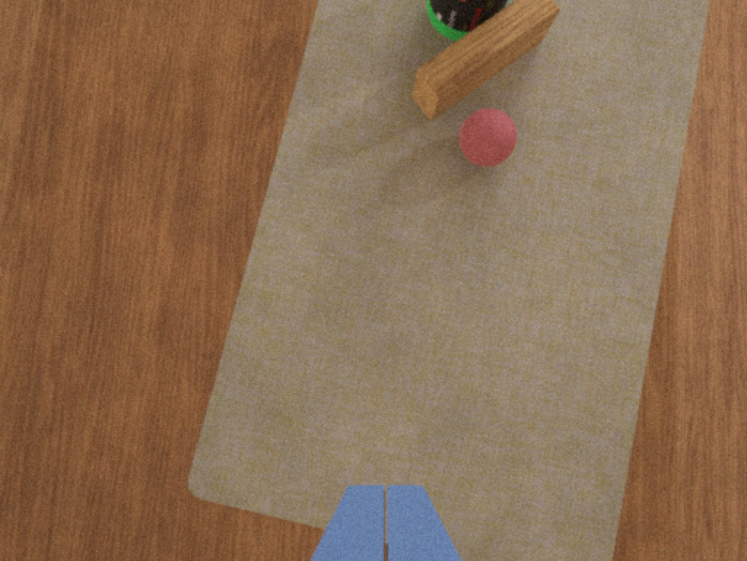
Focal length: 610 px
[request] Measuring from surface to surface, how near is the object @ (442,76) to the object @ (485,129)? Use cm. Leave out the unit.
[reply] 2.0
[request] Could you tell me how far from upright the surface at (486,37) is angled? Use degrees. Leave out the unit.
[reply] 90
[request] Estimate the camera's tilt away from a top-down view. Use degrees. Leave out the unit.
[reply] 8
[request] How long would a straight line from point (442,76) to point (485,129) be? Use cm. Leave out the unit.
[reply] 4.8
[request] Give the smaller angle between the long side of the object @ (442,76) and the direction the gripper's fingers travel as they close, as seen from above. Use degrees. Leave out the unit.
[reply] 37
